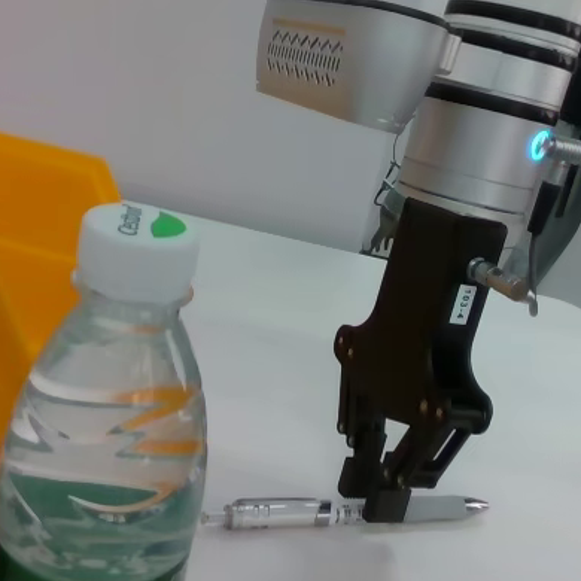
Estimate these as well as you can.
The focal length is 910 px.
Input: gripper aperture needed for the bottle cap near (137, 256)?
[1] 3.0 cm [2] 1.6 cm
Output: [1] 3.0 cm
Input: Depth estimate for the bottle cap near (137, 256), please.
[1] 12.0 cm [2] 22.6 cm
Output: [2] 22.6 cm
